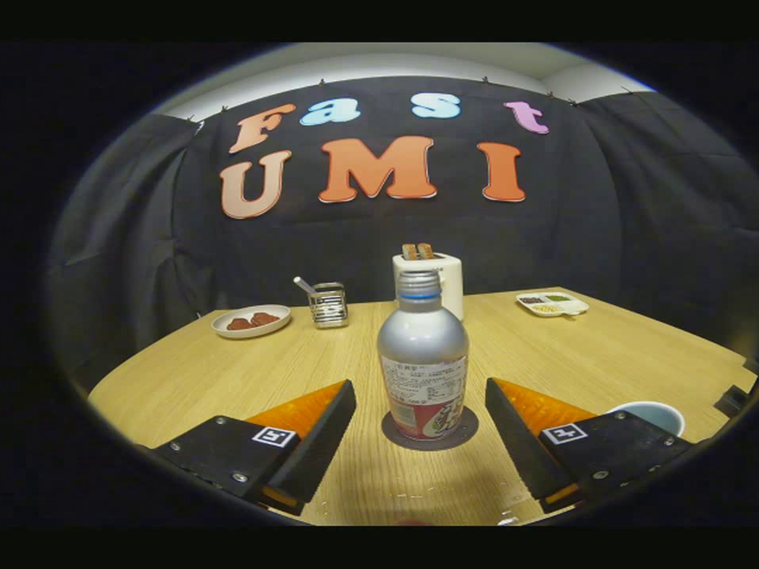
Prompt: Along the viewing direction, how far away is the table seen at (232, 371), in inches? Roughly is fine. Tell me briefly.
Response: About 12 inches.

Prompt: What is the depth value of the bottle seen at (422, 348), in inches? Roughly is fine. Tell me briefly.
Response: Close to 6 inches.

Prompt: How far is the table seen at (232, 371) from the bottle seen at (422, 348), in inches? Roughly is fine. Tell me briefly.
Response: Approximately 13 inches.

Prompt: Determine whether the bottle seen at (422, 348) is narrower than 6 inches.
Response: yes

